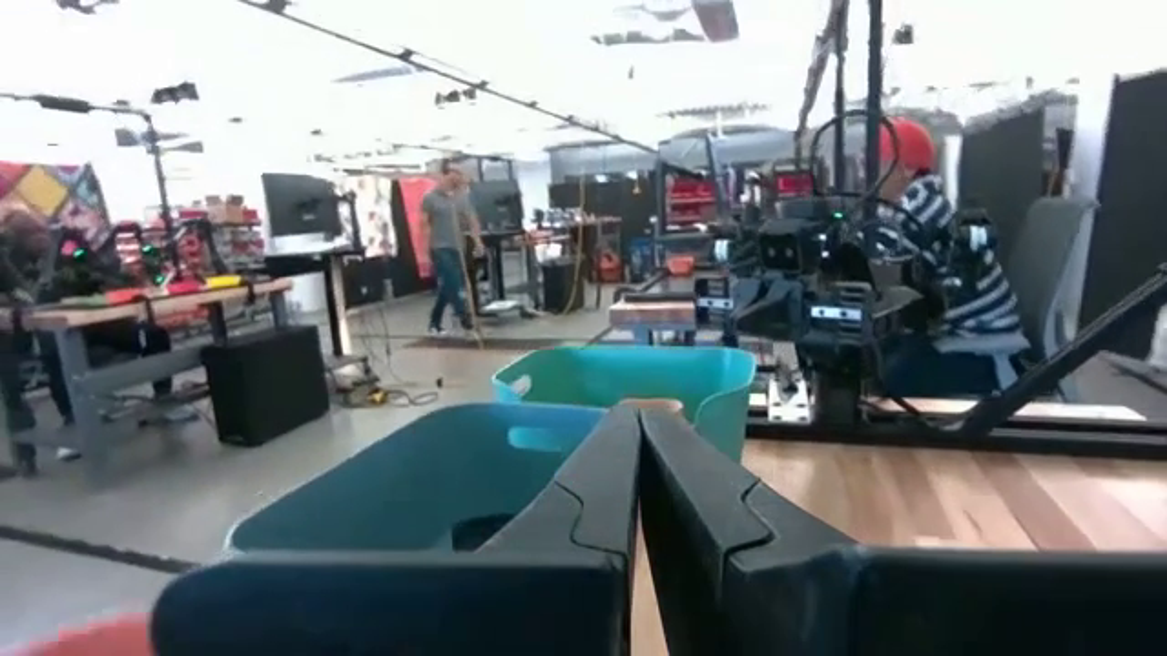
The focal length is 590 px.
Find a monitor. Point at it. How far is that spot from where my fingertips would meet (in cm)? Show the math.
Where the fingertips would meet: at (642, 436), depth ~ 11.0 cm
Monitor: at (301, 197), depth ~ 434.5 cm
Forward = object depth - fingertip depth = 434.5 - 11.0 = 423.5 cm
Right of the fingertips ~ -212.2 cm
Down from the fingertips ~ -102.4 cm
Total distance = sqrt(forward**2 + right**2 + down**2) = sqrt(423.5**2 + (-212.2)**2 + (-102.4)**2) = 484.6 cm
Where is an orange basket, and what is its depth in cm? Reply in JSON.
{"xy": [679, 263], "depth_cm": 252.0}
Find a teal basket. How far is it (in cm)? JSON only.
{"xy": [593, 376], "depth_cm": 76.6}
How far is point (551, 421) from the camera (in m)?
0.531
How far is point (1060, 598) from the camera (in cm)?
3.6
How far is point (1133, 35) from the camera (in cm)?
376.3
